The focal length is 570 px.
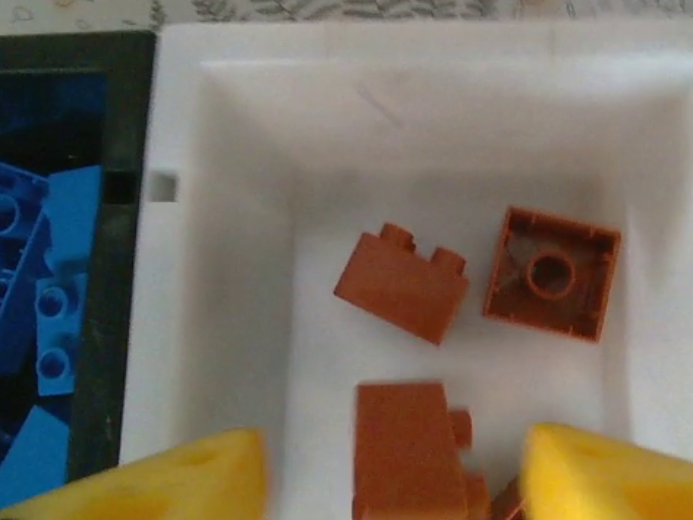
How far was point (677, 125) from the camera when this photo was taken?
0.112m

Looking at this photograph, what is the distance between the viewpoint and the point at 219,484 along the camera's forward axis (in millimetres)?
75

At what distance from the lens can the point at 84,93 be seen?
0.446 feet

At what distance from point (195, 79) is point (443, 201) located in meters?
0.088

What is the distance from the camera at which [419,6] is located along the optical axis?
0.194m

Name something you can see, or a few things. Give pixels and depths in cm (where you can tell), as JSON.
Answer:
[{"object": "black tray", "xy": [49, 50], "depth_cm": 12.7}, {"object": "orange-brown brick", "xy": [408, 465]}]

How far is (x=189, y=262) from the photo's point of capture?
11.8 cm

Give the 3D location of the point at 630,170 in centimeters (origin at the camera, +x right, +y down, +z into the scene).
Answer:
(7.3, -2.3, 14.1)

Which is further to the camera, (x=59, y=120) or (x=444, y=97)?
(x=59, y=120)

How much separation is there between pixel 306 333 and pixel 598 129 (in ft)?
0.344

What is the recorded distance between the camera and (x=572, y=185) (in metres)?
0.171

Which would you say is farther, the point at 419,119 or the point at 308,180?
the point at 308,180

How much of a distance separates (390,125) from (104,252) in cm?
7.2

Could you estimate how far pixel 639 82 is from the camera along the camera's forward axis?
110 millimetres

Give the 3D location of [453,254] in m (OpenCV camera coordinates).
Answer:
(0.029, -0.002, 0.154)

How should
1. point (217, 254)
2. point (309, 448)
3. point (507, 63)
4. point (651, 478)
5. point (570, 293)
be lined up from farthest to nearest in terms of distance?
point (309, 448) > point (570, 293) > point (217, 254) > point (507, 63) > point (651, 478)

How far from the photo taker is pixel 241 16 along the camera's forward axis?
206 mm

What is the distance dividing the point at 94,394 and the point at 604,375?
0.136m
